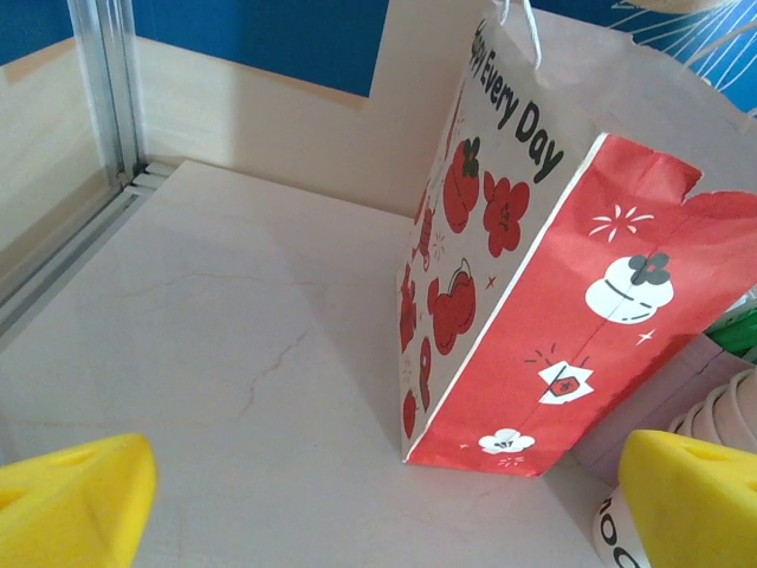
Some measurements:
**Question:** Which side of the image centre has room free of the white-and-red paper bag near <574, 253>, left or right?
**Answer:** Left

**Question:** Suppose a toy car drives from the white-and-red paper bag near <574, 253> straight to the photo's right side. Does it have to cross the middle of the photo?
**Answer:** No

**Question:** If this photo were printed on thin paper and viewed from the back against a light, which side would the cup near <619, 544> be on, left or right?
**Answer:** Left

